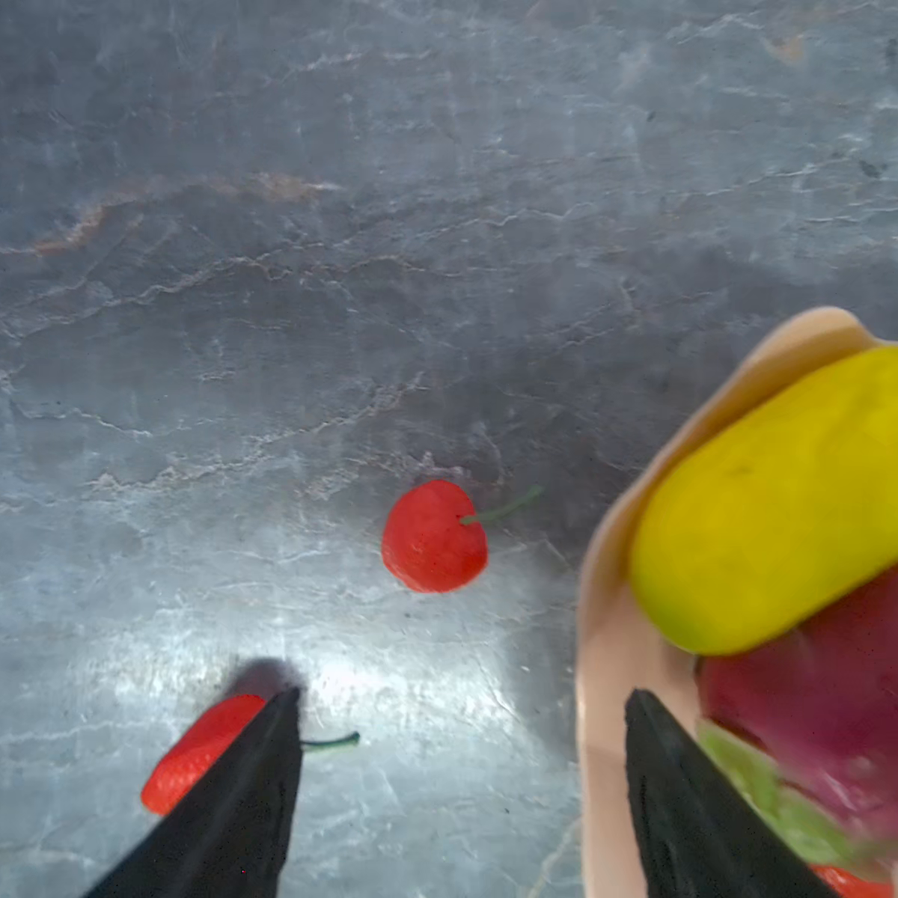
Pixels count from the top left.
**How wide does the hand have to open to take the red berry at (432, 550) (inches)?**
Close to 1.4 inches.

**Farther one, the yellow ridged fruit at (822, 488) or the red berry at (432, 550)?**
I think the red berry.

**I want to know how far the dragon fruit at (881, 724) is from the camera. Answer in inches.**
Estimated at 5.3 inches.

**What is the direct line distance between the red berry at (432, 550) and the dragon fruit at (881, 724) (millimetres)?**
Roughly 134 millimetres.

